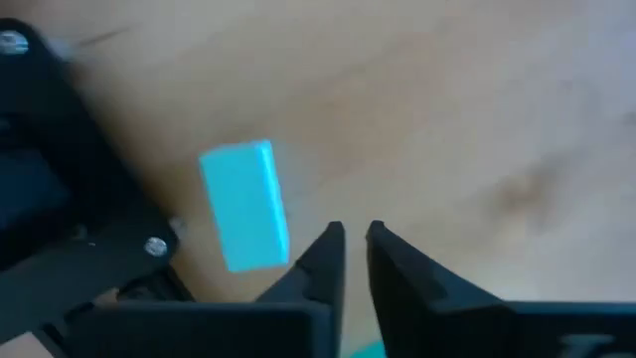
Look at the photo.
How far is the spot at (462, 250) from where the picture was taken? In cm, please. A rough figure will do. In this image, the depth of the spot at (462, 250) is roughly 21 centimetres.
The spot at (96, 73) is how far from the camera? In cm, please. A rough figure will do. The spot at (96, 73) appears at a camera distance of 16 centimetres.
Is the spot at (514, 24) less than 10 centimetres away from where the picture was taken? Nope.
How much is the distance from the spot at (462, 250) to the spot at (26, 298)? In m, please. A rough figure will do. Going straight from the spot at (462, 250) to the spot at (26, 298) covers 0.24 metres.
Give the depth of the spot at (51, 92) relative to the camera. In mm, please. The estimated depth of the spot at (51, 92) from the camera is 139 millimetres.
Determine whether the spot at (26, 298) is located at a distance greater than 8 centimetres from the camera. Yep.
